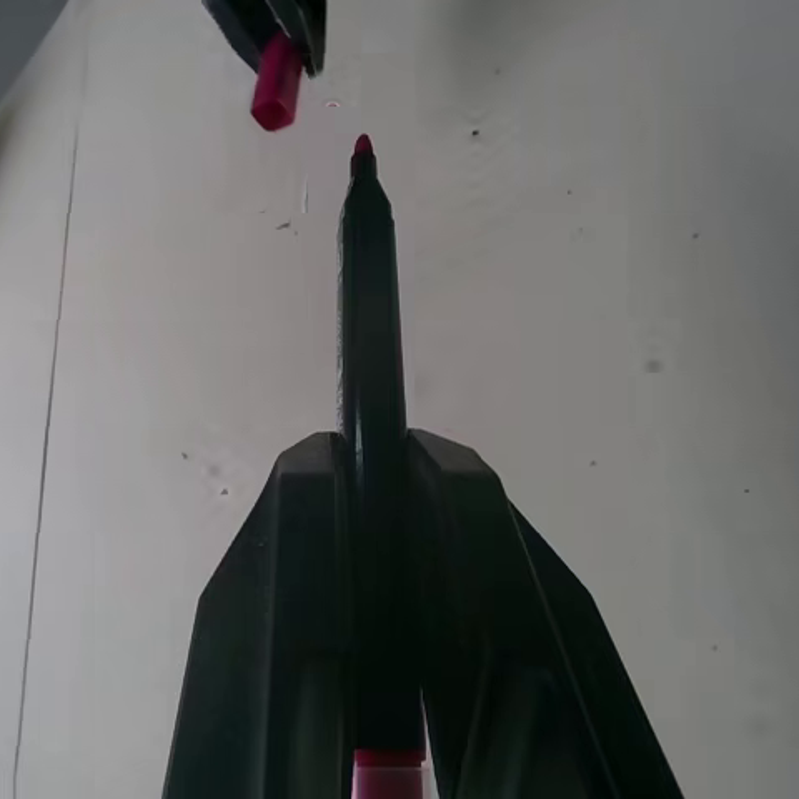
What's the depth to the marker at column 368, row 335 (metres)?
0.096

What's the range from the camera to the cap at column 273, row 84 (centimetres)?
17.5

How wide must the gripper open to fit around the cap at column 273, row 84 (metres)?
0.012

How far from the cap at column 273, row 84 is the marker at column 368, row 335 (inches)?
4.4

